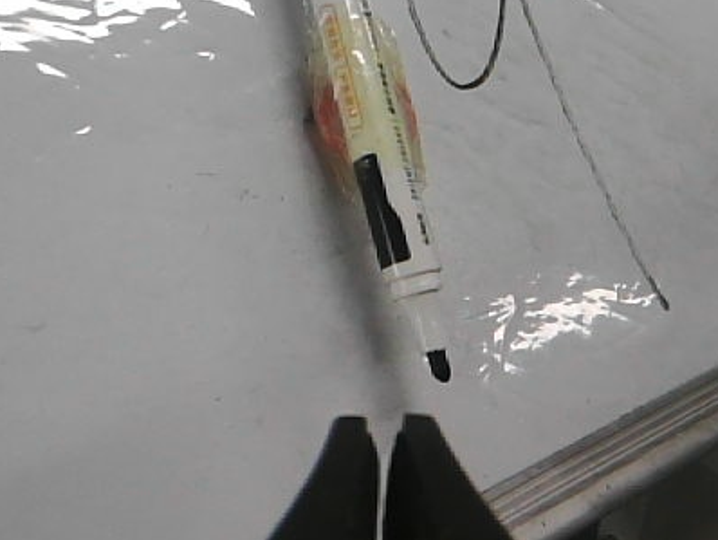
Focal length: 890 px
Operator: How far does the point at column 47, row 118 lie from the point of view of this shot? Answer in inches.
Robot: roughly 8.1 inches
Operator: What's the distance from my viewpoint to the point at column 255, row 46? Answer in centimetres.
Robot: roughly 23.0 centimetres
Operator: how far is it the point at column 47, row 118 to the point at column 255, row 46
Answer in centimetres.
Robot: roughly 5.5 centimetres
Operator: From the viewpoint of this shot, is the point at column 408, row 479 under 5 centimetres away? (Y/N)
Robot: N
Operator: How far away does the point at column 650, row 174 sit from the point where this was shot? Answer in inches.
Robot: roughly 10.9 inches
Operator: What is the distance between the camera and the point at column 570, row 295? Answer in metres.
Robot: roughly 0.254 metres
